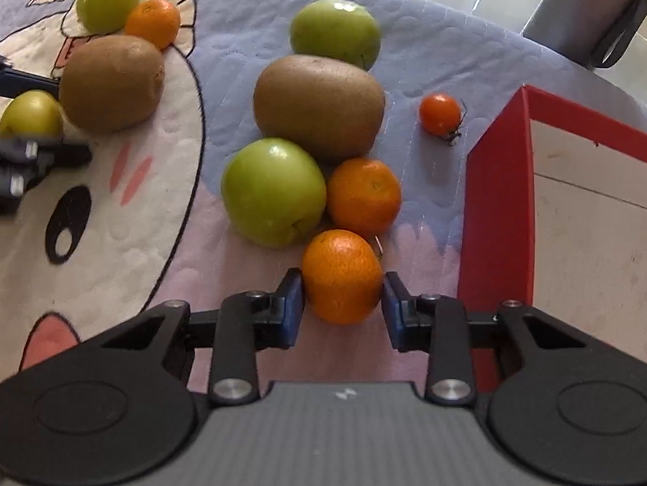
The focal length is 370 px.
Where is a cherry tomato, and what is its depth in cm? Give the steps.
Position in the image: (441, 113)
Edges: (419, 111), (462, 120)
Span in the image = sqrt((462 - 419)^2 + (120 - 111)^2) = 44 px
True span: about 2.5 cm
Distance = focal length * true span / span in the image = 370 * 2.5 / 44 = 21.0 cm
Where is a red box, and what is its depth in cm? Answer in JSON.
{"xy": [591, 222], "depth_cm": 20.2}
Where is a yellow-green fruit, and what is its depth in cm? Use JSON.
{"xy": [35, 113], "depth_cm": 15.2}
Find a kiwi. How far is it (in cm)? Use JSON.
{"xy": [112, 79], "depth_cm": 16.2}
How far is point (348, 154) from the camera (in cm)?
17.7
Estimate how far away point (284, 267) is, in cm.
17.4
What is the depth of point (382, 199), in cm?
16.9
